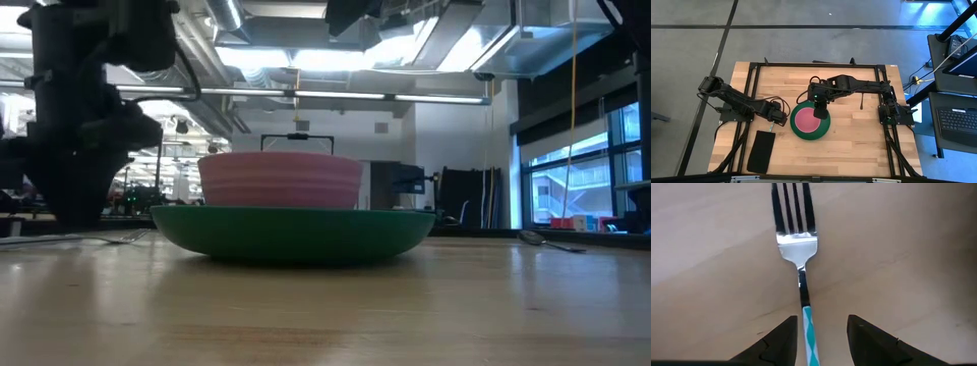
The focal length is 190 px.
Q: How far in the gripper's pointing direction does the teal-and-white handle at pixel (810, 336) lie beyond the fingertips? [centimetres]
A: 1.0 cm.
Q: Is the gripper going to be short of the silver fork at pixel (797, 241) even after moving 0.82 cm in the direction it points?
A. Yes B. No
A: A. Yes
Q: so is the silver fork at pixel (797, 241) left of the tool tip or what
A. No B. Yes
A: B. Yes
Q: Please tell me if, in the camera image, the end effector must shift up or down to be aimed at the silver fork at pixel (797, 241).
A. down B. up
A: B. up
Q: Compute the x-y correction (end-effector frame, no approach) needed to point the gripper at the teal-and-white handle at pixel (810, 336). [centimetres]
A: Left: 0.4 cm; down: 1.6 cm.
